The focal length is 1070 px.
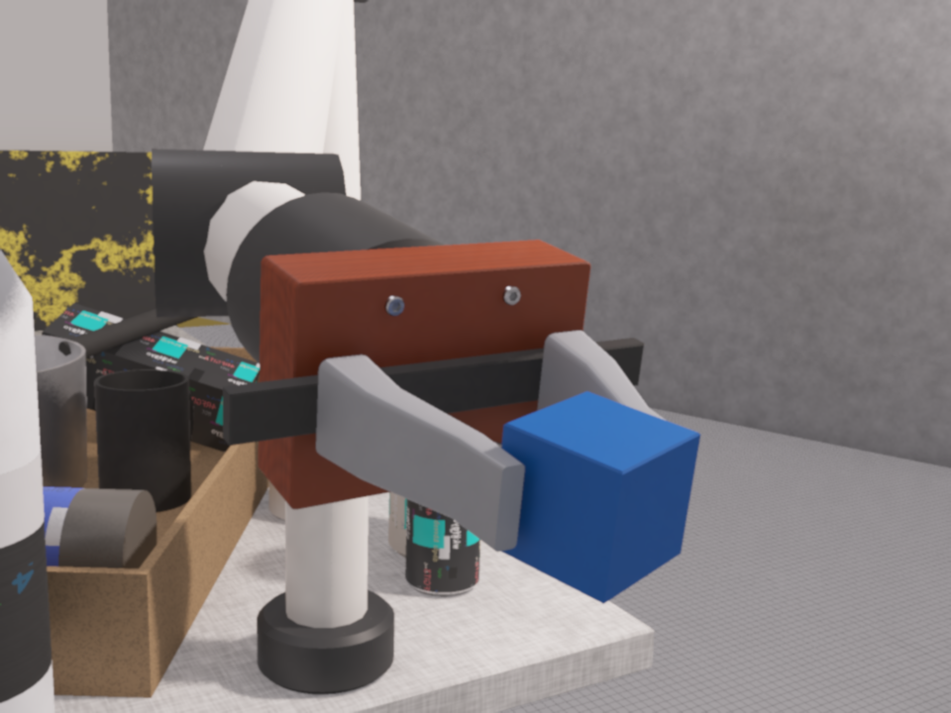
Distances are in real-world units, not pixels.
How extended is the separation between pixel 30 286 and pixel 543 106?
113.43 inches

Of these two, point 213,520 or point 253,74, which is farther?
point 213,520

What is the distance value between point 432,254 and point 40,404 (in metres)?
0.674

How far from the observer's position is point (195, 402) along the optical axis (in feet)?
3.347

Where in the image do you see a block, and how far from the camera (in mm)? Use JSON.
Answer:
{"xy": [600, 492], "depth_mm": 208}

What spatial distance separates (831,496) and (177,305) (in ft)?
9.932

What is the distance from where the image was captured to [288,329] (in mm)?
257

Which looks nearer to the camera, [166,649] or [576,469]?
[576,469]

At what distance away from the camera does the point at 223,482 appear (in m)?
0.775

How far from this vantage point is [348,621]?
0.627 metres

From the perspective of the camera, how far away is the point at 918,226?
134.30 inches

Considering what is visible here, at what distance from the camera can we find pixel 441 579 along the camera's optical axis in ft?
2.434

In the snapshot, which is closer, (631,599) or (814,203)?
(631,599)

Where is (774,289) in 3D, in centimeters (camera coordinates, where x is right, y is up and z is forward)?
(103.7, 23.2, 372.7)

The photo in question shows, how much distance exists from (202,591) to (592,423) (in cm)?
55.7

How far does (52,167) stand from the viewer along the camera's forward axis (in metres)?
1.565

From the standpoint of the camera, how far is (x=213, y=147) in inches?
16.53

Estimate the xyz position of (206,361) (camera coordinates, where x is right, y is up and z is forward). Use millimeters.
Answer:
(-262, -5, 1047)
